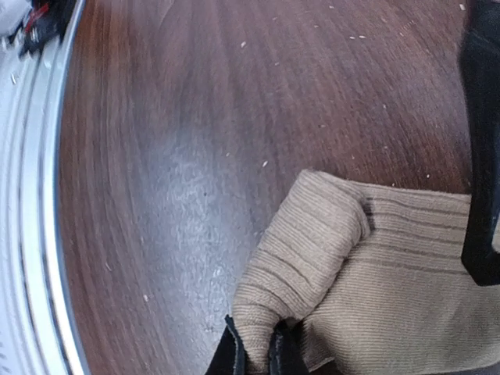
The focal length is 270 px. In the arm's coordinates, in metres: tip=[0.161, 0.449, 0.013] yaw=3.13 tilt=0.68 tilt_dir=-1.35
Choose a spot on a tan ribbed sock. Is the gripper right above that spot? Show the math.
Tan ribbed sock: at (355, 259)
Spot straight below the gripper: (258, 327)
Error right in the image ~ 0.037 m
Error up in the image ~ 0.025 m
Image right, in the arm's axes = (cos(yaw), sin(yaw)) = (cos(3.13), sin(3.13)) = (-1.000, 0.012)
Image up, in the arm's axes = (-sin(yaw), cos(yaw)) = (-0.012, -1.000)
Move = error right * image right + error up * image up = 0.037 * (-1.000, 0.012) + 0.025 * (-0.012, -1.000) = (-0.037, -0.025) m
Goal = tip + move = (0.161, 0.449) + (-0.037, -0.025) = (0.124, 0.424) m
Distance to move = sqrt((-0.037)**2 + (-0.025)**2) = 0.045 m
Lined up (within 0.02 m)? 0.045 >= 0.02, so no
